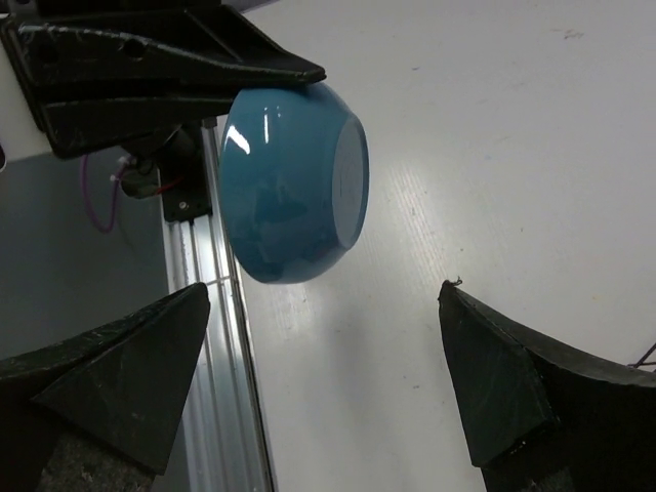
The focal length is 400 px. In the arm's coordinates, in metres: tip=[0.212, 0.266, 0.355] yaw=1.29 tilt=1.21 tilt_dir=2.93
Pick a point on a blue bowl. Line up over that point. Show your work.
Blue bowl: pixel (294, 156)
Going straight down, the gripper lands at: (387, 352)
Offset right in the image ≈ -0.014 m
Offset up in the image ≈ 0.062 m
Image right, in the arm's axes = (cos(yaw), sin(yaw)) = (cos(1.29), sin(1.29)) = (0.277, 0.961)
Image up, in the arm's axes = (-sin(yaw), cos(yaw)) = (-0.961, 0.277)
Move = offset right × image right + offset up × image up = -0.014 × (0.277, 0.961) + 0.062 × (-0.961, 0.277) = (-0.063, 0.004) m
Goal = tip + move = (0.212, 0.266) + (-0.063, 0.004) = (0.149, 0.270) m
Length of the move = √((-0.063)² + 0.004²) = 0.063 m
Lined up before moving (within 0.02 m)? 0.063 ≥ 0.02, so no
